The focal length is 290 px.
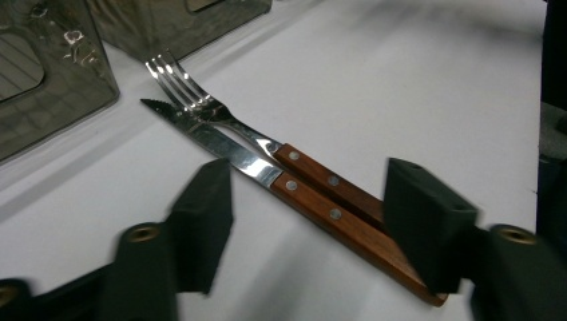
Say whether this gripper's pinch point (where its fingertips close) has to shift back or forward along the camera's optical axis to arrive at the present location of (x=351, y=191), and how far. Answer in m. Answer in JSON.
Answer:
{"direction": "forward", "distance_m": 0.045}

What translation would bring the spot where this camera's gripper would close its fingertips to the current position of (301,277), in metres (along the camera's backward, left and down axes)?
(-0.023, 0.001, 0.048)

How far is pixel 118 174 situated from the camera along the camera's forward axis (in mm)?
157

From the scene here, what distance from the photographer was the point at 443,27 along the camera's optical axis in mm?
329

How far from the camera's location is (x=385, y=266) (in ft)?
0.456

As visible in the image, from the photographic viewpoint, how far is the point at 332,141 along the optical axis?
0.194m

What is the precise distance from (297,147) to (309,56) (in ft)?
0.349

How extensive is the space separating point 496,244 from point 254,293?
0.099 m

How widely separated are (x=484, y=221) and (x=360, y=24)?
226 millimetres

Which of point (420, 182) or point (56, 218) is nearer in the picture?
point (420, 182)

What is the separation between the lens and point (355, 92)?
0.231 m

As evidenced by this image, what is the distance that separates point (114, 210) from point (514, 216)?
9.06 inches

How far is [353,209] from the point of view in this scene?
155mm

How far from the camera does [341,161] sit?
185 mm

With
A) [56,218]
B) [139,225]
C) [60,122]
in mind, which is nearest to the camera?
[139,225]

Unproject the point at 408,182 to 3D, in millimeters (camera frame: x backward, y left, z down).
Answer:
(-83, -36, 6)

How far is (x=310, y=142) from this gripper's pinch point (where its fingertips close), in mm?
80

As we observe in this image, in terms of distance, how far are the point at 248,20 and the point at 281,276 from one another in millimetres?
230

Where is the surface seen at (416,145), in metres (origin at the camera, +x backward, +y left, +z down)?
(-0.205, -0.094, -0.011)

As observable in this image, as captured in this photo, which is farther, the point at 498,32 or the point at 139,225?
the point at 498,32

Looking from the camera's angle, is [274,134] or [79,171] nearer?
[79,171]

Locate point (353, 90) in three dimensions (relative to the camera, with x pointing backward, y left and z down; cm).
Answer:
(-23.2, -5.6, -5.6)

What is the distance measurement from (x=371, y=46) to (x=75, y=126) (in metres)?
0.252

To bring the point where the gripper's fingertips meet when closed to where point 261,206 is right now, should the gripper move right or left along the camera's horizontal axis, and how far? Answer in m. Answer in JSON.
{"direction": "left", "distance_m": 0.022}

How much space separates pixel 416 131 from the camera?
21.3cm

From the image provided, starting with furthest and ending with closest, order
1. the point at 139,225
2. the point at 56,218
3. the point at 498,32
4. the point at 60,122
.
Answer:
the point at 498,32 > the point at 60,122 > the point at 56,218 > the point at 139,225

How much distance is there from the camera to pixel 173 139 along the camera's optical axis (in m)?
0.177
